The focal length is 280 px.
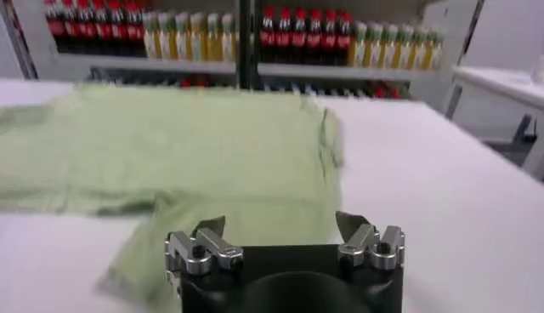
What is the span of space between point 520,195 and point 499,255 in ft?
0.492

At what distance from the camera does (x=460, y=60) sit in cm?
114.7

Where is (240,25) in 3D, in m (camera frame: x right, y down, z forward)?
(-0.144, -0.555, 1.170)

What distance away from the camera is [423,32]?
1209mm

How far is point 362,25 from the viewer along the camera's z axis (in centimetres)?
115.3

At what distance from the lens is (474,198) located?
1.253 ft

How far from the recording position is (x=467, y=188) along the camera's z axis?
0.400 metres

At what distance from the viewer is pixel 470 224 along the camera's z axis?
0.340m

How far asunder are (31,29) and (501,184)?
1780mm

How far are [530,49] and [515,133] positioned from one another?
0.702 meters

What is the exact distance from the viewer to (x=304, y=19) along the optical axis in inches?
44.33

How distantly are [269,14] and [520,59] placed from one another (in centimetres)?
190.2

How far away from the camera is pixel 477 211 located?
36.0 centimetres

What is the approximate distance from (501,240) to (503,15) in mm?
2119

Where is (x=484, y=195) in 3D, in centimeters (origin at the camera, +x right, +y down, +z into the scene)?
(29.5, 5.3, 38.9)

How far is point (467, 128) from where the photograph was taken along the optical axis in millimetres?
2260

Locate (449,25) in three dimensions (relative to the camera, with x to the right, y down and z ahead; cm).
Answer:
(79.4, -60.3, 125.7)
